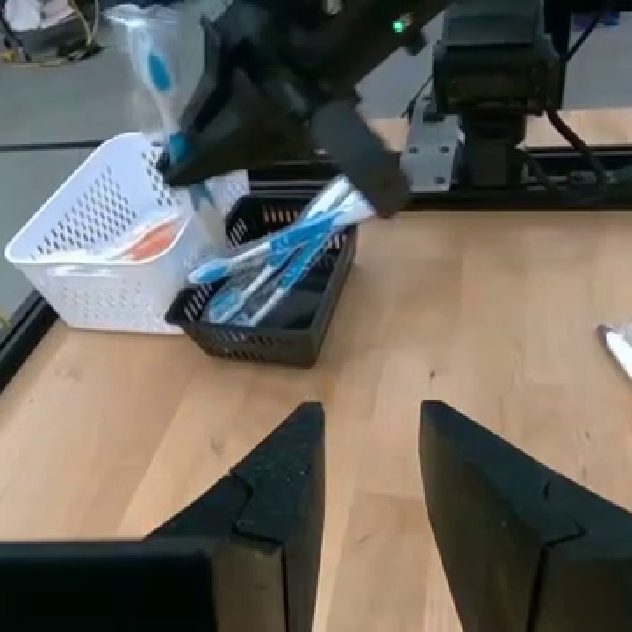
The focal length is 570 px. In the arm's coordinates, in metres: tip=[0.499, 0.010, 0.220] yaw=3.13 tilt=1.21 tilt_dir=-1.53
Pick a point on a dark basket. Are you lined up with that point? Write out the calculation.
Dark basket: at (297, 313)
Spot straight below the gripper: below the picture
Offset right in the picture ≈ -0.055 m
Offset up in the picture ≈ 0.272 m
Picture right, in the arm's axes = (cos(yaw), sin(yaw)) = (cos(3.13), sin(3.13)) = (-1.000, 0.012)
Picture up, in the arm's axes = (-sin(yaw), cos(yaw)) = (-0.012, -1.000)
Move = offset right × picture right + offset up × picture up = -0.055 × (-1.000, 0.012) + 0.272 × (-0.012, -1.000) = (0.052, -0.273) m
Target = tip + move = (0.499, 0.010) + (0.052, -0.273) = (0.551, -0.263) m
Distance to move = √(0.052² + (-0.273)²) = 0.278 m
Lined up (within 0.02 m)? 0.278 ≥ 0.02, so no
